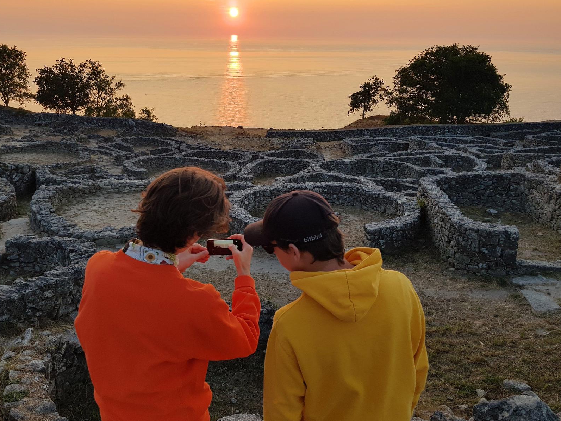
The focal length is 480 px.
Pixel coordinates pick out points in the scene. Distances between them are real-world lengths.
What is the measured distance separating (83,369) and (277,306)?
3152 mm

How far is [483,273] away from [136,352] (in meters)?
8.84

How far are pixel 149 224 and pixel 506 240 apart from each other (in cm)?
886

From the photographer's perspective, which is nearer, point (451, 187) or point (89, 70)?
point (451, 187)

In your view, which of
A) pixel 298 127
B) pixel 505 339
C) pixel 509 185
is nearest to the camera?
pixel 505 339

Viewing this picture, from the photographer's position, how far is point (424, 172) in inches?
675

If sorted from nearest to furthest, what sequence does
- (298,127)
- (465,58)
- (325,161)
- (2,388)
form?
(2,388) < (325,161) < (465,58) < (298,127)

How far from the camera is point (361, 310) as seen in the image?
6.96 ft

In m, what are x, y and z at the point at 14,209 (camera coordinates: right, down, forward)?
(-8.34, -0.03, 14.90)

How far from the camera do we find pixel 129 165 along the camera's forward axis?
20.3 meters

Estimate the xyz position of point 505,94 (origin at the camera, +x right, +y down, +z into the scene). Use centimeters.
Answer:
(2073, -1070, 4498)

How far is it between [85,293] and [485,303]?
7838 mm

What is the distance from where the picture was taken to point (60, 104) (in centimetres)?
4479

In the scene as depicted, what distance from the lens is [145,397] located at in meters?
2.33

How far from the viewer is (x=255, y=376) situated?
6838 mm

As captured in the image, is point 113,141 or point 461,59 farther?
point 461,59

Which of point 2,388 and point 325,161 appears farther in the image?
point 325,161

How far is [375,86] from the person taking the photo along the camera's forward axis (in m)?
49.2

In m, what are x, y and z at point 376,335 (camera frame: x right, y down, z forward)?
(0.45, 0.58, 2.24)

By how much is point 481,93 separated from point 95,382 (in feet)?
147

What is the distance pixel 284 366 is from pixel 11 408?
3610 mm

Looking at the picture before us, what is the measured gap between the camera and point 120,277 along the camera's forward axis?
7.14 ft

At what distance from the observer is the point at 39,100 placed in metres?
44.2
